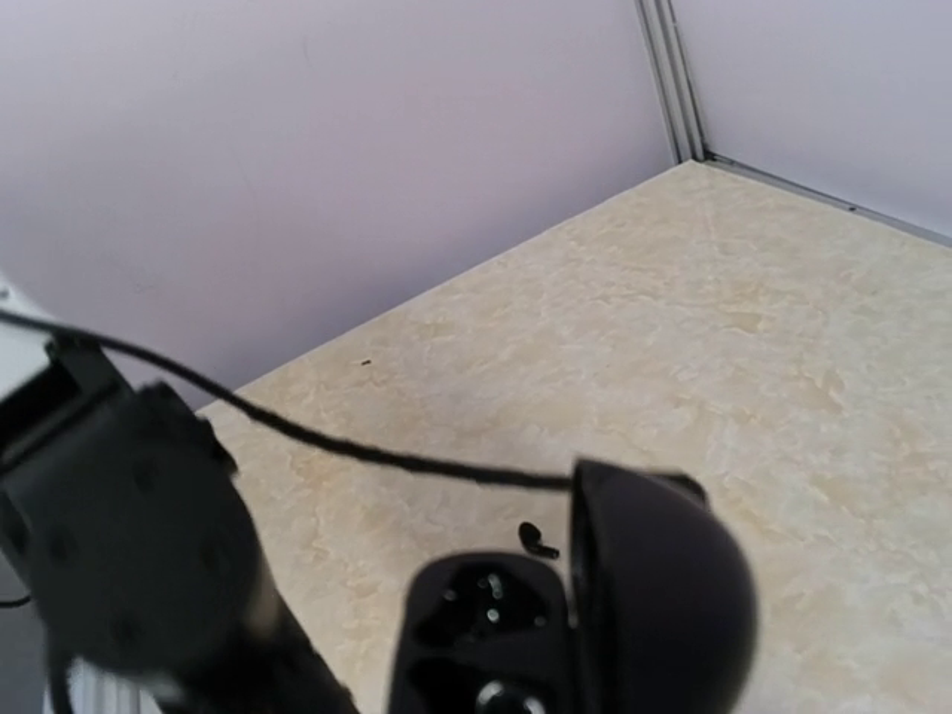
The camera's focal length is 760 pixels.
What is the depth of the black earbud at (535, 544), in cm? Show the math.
Physical size ≈ 2.9 cm
Opposite edges: (519, 526), (548, 558)
Size in pixels = √((548 − 519)² + (558 − 526)²) = 43 px
Depth = focal length × physical size / size in pixels = 760 × 2.9 / 43 = 51.3 cm
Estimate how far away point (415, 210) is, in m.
0.878
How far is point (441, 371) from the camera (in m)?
0.713
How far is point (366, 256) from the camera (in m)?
0.877
